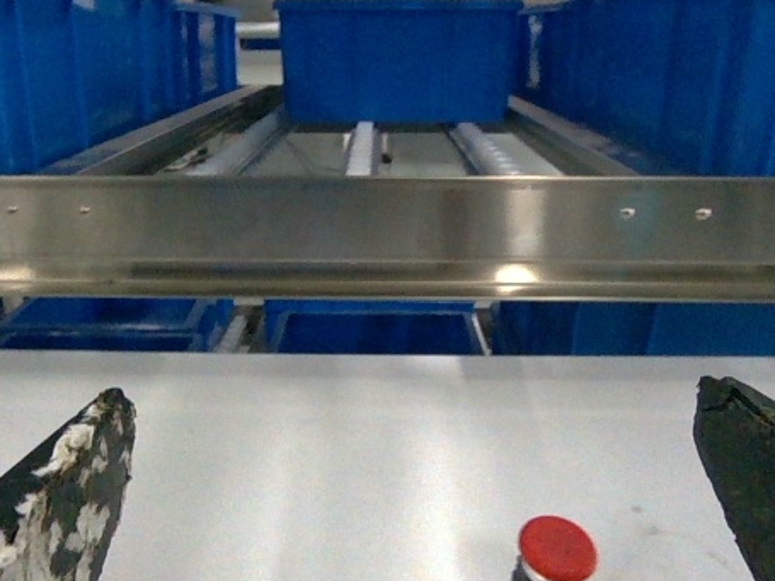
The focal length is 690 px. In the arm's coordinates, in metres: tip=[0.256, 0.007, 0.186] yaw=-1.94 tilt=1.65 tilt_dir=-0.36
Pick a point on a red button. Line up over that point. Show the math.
Red button: pixel (552, 571)
Going straight down, the gripper lands: below the image
Offset right in the image ≈ 0.084 m
Offset up in the image ≈ 0.147 m
Image right, in the arm's axes = (cos(yaw), sin(yaw)) = (cos(-1.94), sin(-1.94)) = (-0.361, -0.933)
Image up, in the arm's axes = (-sin(yaw), cos(yaw)) = (0.933, -0.361)
Move = offset right * image right + offset up * image up = 0.084 * (-0.361, -0.933) + 0.147 * (0.933, -0.361) = (0.107, -0.131) m
New position = tip + move = (0.256, 0.007) + (0.107, -0.131) = (0.363, -0.124) m
Distance to move = sqrt(0.107^2 + (-0.131)^2) = 0.169 m
Lined up already (within 0.02 m)? 0.169 >= 0.02, so no
